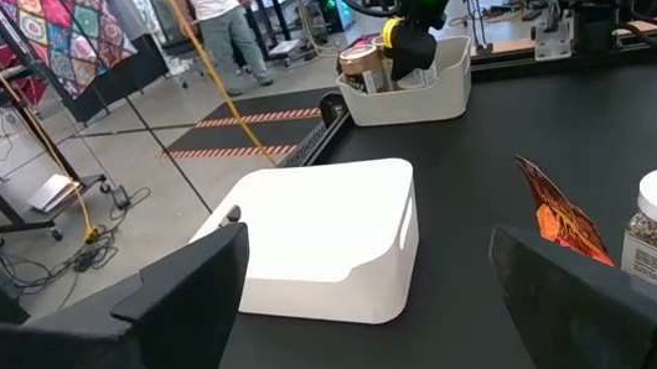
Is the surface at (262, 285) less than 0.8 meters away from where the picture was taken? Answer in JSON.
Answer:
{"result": true}
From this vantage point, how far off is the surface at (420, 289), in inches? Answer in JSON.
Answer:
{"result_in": 14.0}
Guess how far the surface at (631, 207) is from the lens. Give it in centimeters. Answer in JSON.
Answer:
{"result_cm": 35.4}
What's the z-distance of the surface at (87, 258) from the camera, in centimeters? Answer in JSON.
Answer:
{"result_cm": 228.0}
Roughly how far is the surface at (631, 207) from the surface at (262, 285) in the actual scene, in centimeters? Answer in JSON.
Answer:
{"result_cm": 33.7}
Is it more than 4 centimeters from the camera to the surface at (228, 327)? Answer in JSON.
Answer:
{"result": true}
